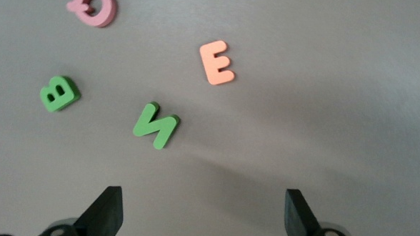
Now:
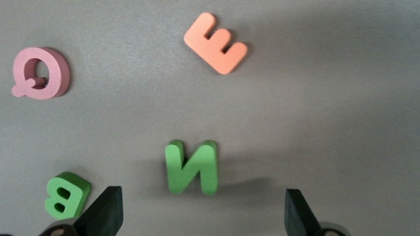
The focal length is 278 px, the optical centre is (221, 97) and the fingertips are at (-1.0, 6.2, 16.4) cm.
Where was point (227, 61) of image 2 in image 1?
[217, 77]
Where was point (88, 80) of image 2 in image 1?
[123, 29]
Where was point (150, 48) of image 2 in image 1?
[176, 37]
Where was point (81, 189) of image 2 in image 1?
[73, 94]
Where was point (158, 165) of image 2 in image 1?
[134, 110]
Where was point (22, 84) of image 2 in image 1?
[77, 4]
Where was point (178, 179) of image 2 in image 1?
[143, 127]
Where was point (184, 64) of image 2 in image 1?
[190, 61]
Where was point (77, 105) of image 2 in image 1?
[105, 40]
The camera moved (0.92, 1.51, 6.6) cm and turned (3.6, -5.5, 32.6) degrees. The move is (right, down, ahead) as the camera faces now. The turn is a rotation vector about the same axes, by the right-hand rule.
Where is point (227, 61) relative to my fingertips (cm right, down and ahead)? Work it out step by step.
Same point in image 1: (217, 77)
Lens distortion: small
With the camera's turn undone = (217, 77) rotated by (-3.6, 5.5, -32.6) degrees = (237, 91)
Disparity in y = 91 − 61 = 30 px
Pixels from centre = 91 − 97 = -6 px
Depth = (focal length × move down − pixels from centre × move ahead) / disparity = (278 × 1.51 − (-6) × 6.6) / 30 = (419.78 − (-39.6)) / 30 = 459.38 / 30 = 15.3 cm
Right of the camera = (x − centre x) × depth / focal length = (227 − 221) × 15.3 / 278 = 0.3 cm
Down from the camera = (y − centre y) × depth / focal length = (61 − 97) × 15.3 / 278 = -2.0 cm
From the fingertips = (right, down, depth) − fingertips = (0.3, -2.0, 15.3) − (-1.0, 6.2, 16.4) = (1.3, -8.2, -1.1) cm
Is that point where the fingertips would close? no
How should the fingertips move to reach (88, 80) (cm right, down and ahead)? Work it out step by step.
Same point in image 1: (123, 29)
Lens distortion: small
With the camera's turn undone = (123, 29) rotated by (-3.6, 5.5, -32.6) degrees = (136, 102)
Disparity in x = 136 − 88 = 48 px
Pixels from centre = 136 − 221 = -85 px
Depth = (focal length × move right − pixels from centre × move ahead) / disparity = (278 × 0.92 − (-85) × 6.6) / 48 = (255.76 − (-561)) / 48 = 816.76 / 48 = 17.0 cm
Right of the camera = (x − centre x) × depth / focal length = (88 − 221) × 17.0 / 278 = -8.1 cm
Down from the camera = (y − centre y) × depth / focal length = (80 − 97) × 17.0 / 278 = -1.0 cm
From the fingertips = (right, down, depth) − fingertips = (-8.1, -1.0, 17.0) − (-1.0, 6.2, 16.4) = (-7.1, -7.2, 0.6) cm
Is that point where the fingertips would close? no
